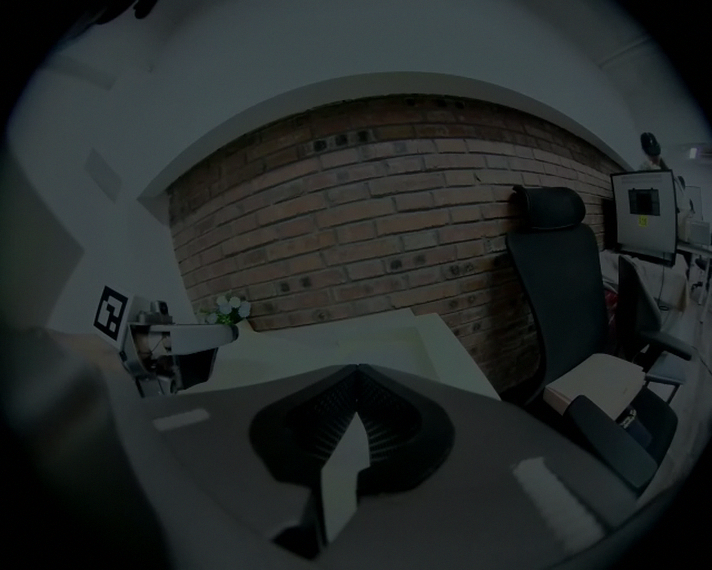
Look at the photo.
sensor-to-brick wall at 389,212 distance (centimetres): 47.0
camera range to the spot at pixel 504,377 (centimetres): 61.9
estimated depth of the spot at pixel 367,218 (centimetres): 48.0
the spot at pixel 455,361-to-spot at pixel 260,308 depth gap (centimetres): 34.8
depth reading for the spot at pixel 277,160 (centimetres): 43.7
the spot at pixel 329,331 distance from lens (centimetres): 50.6
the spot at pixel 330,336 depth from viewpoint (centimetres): 47.1
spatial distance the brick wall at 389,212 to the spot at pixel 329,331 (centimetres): 40.3
